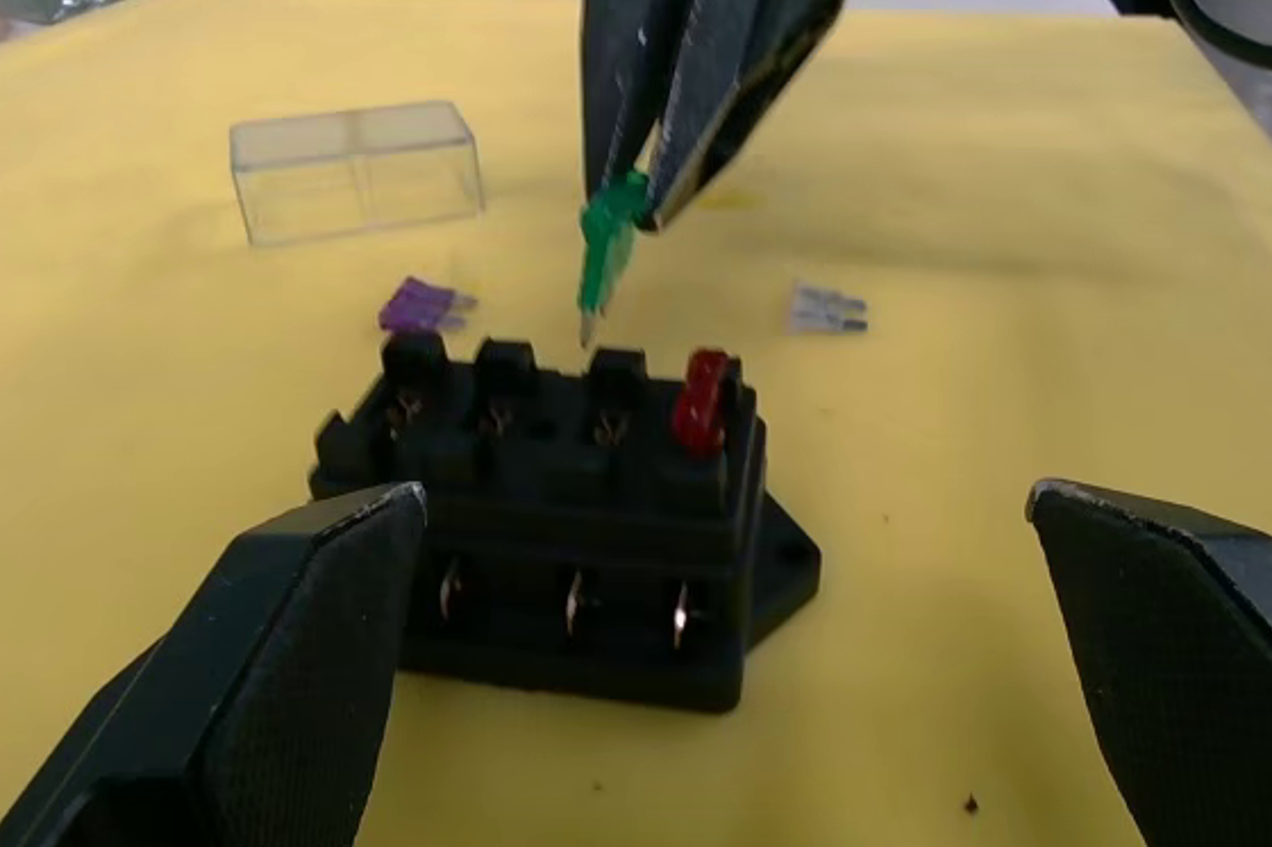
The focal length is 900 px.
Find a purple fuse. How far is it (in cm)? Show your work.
Location: (425, 307)
Opposite edges: (382, 307), (475, 303)
Span in pixels = sqrt((475 - 382)**2 + (307 - 303)**2) = 93 px
Actual span ~ 2.2 cm
Depth = focal length * actual span / span in pixels = 900 * 2.2 / 93 = 21.3 cm
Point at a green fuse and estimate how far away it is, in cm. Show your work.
Location: (603, 257)
Opposite edges: (579, 310), (629, 169)
Span in pixels = sqrt((629 - 579)**2 + (310 - 169)**2) = 150 px
Actual span ~ 2.0 cm
Depth = focal length * actual span / span in pixels = 900 * 2.0 / 150 = 12.0 cm
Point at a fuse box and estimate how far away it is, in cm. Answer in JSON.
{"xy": [562, 527], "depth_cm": 12.2}
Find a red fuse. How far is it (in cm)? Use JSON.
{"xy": [705, 398], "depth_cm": 12.5}
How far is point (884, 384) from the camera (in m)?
0.183
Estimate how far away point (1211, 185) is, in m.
0.260
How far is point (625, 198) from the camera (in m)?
0.112
